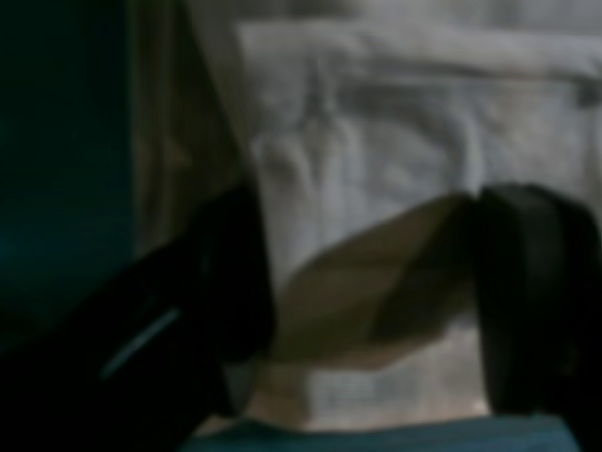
What depth would a depth sensor at the camera report for the point at (561, 129) in millimeters?
114 millimetres
How far does the camera sit from the point at (64, 245) in millimeters?
129 millimetres
What distance is the point at (516, 22) from the camera at in millimeters?
114 millimetres
what's the real distance the point at (89, 41) to the point at (516, 22)
(Unit: millimeters)
91 millimetres
i need the depth for the point at (89, 41)
(Unit: millimeters)
124 millimetres
Give me the range from the camera to the point at (178, 80). (Unit: millimeters)
124 millimetres
